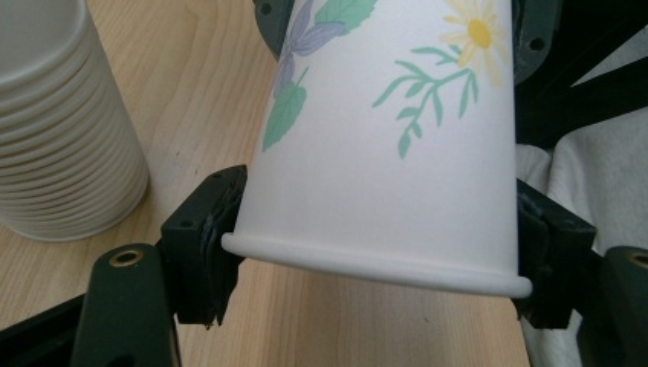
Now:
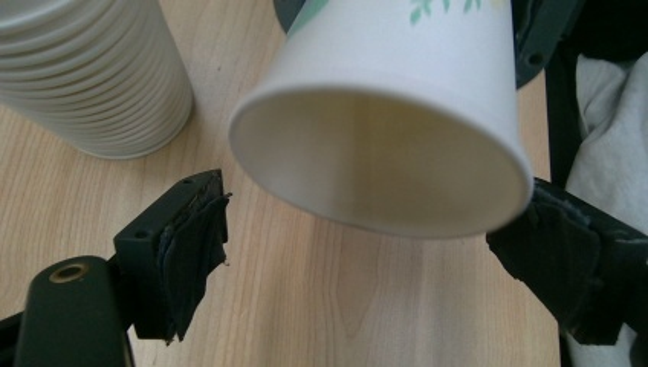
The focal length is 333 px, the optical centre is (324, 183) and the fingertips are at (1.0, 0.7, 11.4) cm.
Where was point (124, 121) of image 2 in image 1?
[70, 196]
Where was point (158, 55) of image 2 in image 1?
[112, 132]
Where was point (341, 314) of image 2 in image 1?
out of view
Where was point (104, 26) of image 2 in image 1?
[60, 99]
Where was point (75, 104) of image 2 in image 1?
[19, 176]
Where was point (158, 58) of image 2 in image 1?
[112, 135]
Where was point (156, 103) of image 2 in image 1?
[108, 178]
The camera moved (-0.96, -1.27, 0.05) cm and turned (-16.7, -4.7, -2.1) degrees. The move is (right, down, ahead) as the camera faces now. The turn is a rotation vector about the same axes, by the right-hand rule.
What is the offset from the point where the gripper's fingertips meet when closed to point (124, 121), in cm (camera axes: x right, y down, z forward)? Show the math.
In image 1: (70, 196)
Lens distortion: small
Corrected for the turn = (70, 196) rotated by (16.7, 4.7, 2.1) degrees = (104, 90)
Disparity in y = 90 - 121 = -31 px
Pixels from centre = 90 - 183 = -93 px
Depth = (focal length · move down - pixels from centre · move ahead) / disparity = (333 · (-1.27) - (-93) · 0.05) / (-31) = (-422.91 - (-4.65)) / (-31) = -418.26 / (-31) = 13.5 cm
Right of the camera = (x - centre x) · depth / focal length = (124 - 324) · 13.5 / 333 = -8.1 cm
Down from the camera = (y - centre y) · depth / focal length = (121 - 183) · 13.5 / 333 = -2.5 cm
From the fingertips = (right, down, depth) - fingertips = (-8.1, -2.5, 13.5) - (1.0, 0.7, 11.4) = (-9.1, -3.2, 2.1) cm
Is that point where the fingertips would close? no
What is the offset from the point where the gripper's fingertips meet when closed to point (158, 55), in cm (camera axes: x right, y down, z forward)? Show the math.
In image 1: (112, 132)
Lens distortion: small
Corrected for the turn = (112, 132) rotated by (16.7, 4.7, 2.1) degrees = (135, 22)
Disparity in y = 22 - 55 = -33 px
Pixels from centre = 22 - 183 = -161 px
Depth = (focal length · move down - pixels from centre · move ahead) / disparity = (333 · (-1.27) - (-161) · 0.05) / (-33) = (-422.91 - (-8.05)) / (-33) = -414.86 / (-33) = 12.6 cm
Right of the camera = (x - centre x) · depth / focal length = (158 - 324) · 12.6 / 333 = -6.3 cm
Down from the camera = (y - centre y) · depth / focal length = (55 - 183) · 12.6 / 333 = -4.8 cm
From the fingertips = (right, down, depth) - fingertips = (-6.3, -4.8, 12.6) - (1.0, 0.7, 11.4) = (-7.3, -5.5, 1.2) cm
Is that point where the fingertips would close? no
